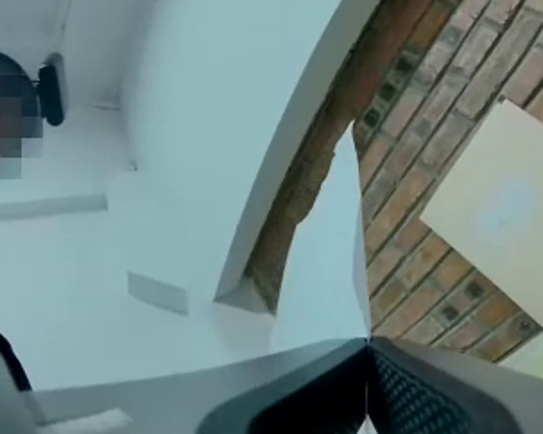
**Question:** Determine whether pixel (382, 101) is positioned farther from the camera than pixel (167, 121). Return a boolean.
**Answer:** False

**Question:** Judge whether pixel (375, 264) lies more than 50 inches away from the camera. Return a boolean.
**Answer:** False

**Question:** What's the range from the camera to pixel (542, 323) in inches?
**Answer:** 10.7

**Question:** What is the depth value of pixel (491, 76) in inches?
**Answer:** 13.3

